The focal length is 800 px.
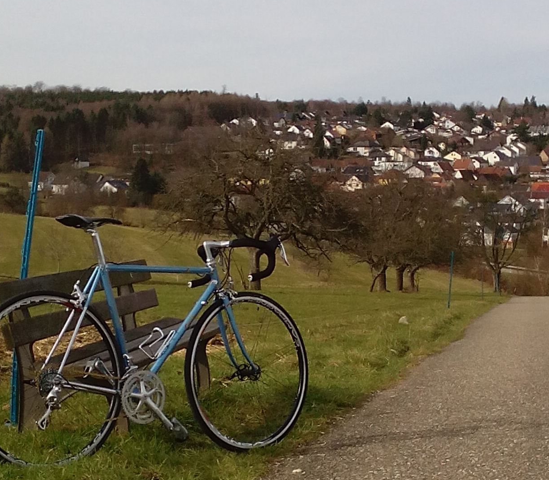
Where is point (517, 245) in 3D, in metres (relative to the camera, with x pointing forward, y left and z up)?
(76.53, -23.25, -0.55)

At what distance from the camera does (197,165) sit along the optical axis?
42.2 metres

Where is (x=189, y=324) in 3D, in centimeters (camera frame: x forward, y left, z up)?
(514, 54, -54)

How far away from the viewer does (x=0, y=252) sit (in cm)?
5519

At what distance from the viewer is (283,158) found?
40011mm

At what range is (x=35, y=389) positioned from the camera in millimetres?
4866

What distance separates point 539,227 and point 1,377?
251 ft

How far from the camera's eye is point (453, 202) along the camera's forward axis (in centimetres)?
6495

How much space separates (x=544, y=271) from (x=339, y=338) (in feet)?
220

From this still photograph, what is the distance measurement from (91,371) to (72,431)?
631 mm

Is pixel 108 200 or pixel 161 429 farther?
pixel 108 200

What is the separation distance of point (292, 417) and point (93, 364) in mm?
1344

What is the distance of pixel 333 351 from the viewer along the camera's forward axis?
10.6m

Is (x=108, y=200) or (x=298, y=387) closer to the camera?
(x=298, y=387)

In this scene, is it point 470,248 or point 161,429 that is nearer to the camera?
point 161,429

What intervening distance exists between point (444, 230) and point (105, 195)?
1208 inches

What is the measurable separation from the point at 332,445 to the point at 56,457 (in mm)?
1671

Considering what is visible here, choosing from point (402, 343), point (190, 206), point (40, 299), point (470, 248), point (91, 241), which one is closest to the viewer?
point (40, 299)

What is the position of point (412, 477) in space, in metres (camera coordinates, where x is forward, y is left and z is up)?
(4.33, -0.73, -1.27)

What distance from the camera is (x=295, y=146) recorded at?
4272cm

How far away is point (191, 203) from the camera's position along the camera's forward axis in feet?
132

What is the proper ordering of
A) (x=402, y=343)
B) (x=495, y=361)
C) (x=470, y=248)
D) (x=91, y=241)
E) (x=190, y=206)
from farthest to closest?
(x=470, y=248)
(x=190, y=206)
(x=402, y=343)
(x=495, y=361)
(x=91, y=241)

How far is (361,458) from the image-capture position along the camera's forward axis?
15.6ft
